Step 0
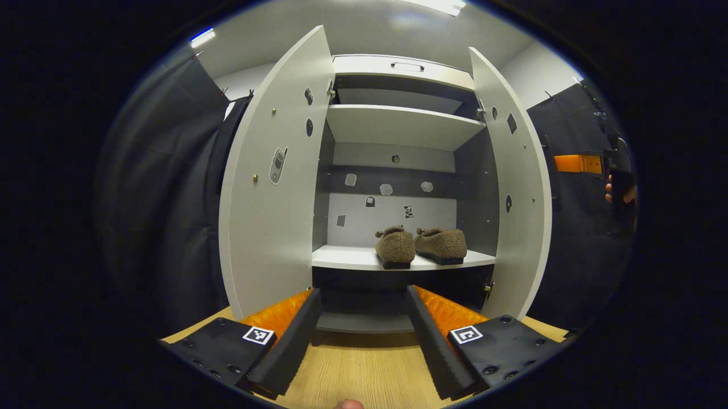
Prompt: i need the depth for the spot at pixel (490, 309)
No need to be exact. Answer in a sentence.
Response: From the lens, the spot at pixel (490, 309) is about 329 millimetres away.

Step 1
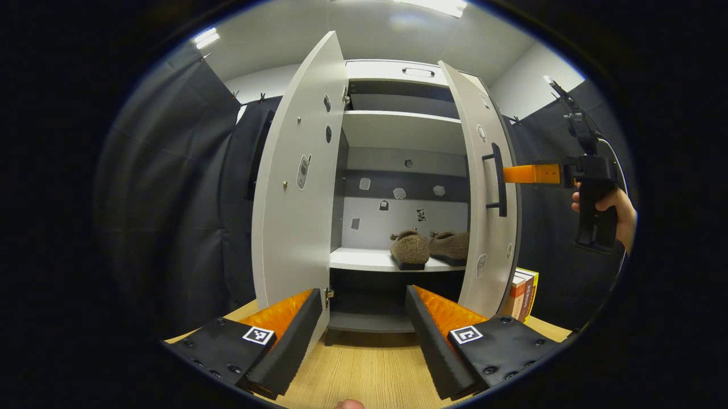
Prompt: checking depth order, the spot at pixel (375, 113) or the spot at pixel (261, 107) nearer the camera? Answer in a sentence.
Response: Depth-wise, of the spot at pixel (375, 113) and the spot at pixel (261, 107), the nearer is the spot at pixel (375, 113).

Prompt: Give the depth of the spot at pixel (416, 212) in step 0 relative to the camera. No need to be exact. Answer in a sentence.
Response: From the lens, the spot at pixel (416, 212) in step 0 is about 684 millimetres away.

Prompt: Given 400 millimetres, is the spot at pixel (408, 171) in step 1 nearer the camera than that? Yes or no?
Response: no

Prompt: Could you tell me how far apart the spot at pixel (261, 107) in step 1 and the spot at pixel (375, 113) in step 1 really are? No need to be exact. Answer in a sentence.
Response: A string stretched from the spot at pixel (261, 107) in step 1 to the spot at pixel (375, 113) in step 1 would measure 995 millimetres.

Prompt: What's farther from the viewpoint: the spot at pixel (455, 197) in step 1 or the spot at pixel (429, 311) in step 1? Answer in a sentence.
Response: Between the spot at pixel (429, 311) in step 1 and the spot at pixel (455, 197) in step 1, the one that lies farther from the camera is the spot at pixel (455, 197) in step 1.

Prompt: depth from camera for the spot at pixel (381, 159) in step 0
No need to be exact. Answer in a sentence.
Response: From the lens, the spot at pixel (381, 159) in step 0 is about 687 millimetres away.

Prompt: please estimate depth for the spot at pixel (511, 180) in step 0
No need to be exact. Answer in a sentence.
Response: The spot at pixel (511, 180) in step 0 is at a depth of 343 millimetres.

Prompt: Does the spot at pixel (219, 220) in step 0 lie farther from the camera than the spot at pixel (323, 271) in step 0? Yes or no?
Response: no

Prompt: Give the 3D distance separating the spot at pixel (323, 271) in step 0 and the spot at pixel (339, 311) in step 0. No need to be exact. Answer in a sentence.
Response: The spot at pixel (339, 311) in step 0 lies at a distance from the spot at pixel (323, 271) in step 0 of about 192 millimetres.

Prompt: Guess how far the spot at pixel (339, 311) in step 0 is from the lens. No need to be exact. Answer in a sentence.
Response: The z-distance from the camera to the spot at pixel (339, 311) in step 0 is 487 millimetres.

